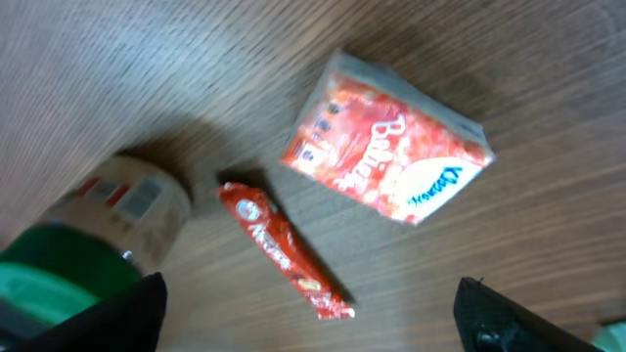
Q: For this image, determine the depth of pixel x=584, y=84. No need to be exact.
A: 13 centimetres
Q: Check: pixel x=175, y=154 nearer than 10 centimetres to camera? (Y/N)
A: N
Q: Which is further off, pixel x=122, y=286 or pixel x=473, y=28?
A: pixel x=122, y=286
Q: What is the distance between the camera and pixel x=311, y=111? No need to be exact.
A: 13 centimetres
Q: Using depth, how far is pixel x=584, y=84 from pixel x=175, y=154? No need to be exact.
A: 20 centimetres
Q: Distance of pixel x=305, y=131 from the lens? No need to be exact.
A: 13 centimetres
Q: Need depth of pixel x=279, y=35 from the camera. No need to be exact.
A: 14 centimetres
